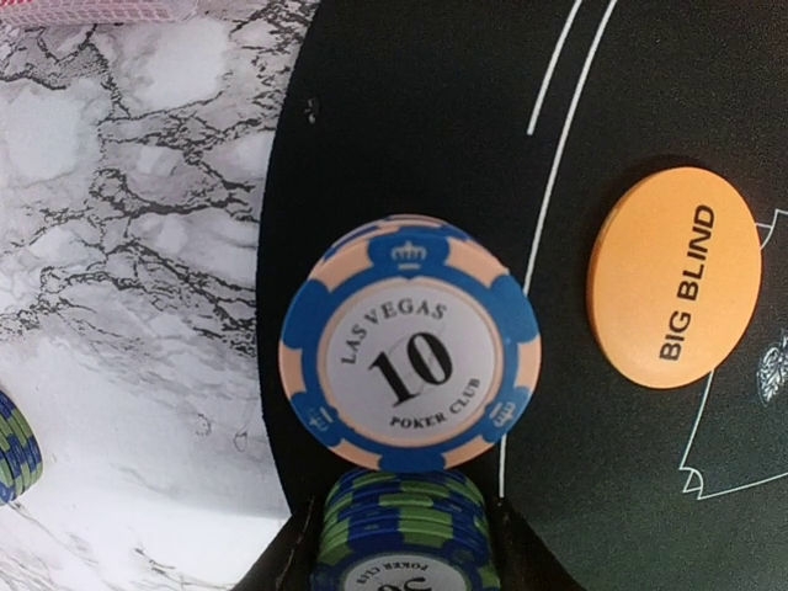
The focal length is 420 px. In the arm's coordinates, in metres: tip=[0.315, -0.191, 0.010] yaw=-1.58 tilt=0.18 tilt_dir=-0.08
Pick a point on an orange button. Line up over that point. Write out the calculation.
Orange button: at (674, 273)
Where the gripper would land: (405, 514)
Offset right in the image ≈ 0.057 m
Offset up in the image ≈ 0.062 m
Image right, in the arm's axes = (cos(yaw), sin(yaw)) = (cos(-1.58), sin(-1.58)) = (-0.009, -1.000)
Image up, in the arm's axes = (-sin(yaw), cos(yaw)) = (1.000, -0.009)
Move = offset right * image right + offset up * image up = 0.057 * (-0.009, -1.000) + 0.062 * (1.000, -0.009) = (0.061, -0.058) m
New position = tip + move = (0.315, -0.191) + (0.061, -0.058) = (0.376, -0.249) m
Length of the move = sqrt(0.061^2 + (-0.058)^2) = 0.084 m
Lined up before the move (within 0.02 m)? 0.084 >= 0.02, so no
